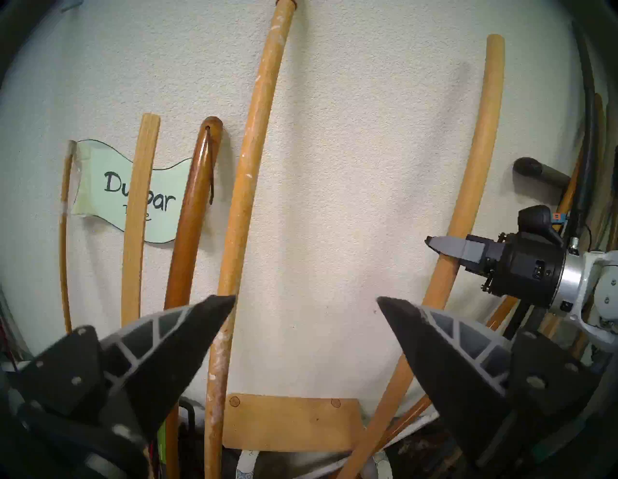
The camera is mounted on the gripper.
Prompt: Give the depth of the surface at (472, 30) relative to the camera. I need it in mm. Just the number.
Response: 299

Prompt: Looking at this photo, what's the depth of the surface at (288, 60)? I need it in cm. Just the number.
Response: 31

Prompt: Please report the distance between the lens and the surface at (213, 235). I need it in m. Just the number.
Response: 0.40

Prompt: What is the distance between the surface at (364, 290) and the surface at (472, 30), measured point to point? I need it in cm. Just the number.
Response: 52

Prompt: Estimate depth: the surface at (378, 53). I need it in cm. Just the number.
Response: 31

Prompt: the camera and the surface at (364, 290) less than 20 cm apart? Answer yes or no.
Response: no

